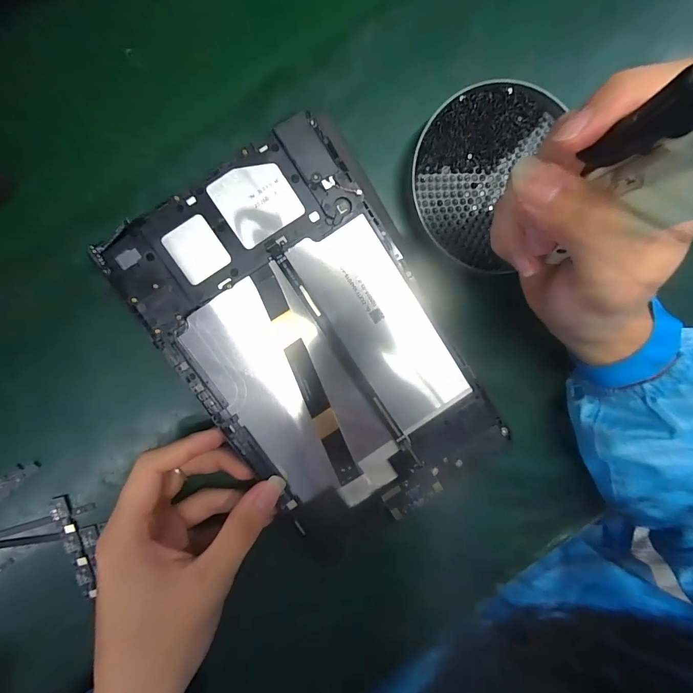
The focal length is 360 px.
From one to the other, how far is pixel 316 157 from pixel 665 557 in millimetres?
366

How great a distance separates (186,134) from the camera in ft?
0.748

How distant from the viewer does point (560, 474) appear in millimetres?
275

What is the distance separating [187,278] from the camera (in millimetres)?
212

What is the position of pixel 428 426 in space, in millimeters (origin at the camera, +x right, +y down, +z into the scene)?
(53, 51, 234)

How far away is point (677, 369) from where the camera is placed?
0.200 m

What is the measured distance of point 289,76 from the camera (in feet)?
0.776

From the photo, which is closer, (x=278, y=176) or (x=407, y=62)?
(x=278, y=176)

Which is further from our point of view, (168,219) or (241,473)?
(241,473)

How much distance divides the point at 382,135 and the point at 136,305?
0.185 metres

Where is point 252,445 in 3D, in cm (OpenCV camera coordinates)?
(-6.0, 6.2, 22.9)

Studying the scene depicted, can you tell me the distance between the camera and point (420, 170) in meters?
0.234

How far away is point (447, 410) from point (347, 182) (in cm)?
15.4

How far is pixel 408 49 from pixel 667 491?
1.066ft

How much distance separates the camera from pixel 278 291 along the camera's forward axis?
22.0cm

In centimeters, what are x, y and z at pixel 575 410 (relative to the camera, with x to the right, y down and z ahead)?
(15.4, 4.3, 24.4)

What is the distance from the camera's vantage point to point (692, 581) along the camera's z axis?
0.253 metres

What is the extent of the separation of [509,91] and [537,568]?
1.124ft

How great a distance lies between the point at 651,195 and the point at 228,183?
19.8 cm

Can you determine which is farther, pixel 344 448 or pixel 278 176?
pixel 344 448

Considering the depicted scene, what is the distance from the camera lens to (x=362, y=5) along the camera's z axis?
0.771 ft
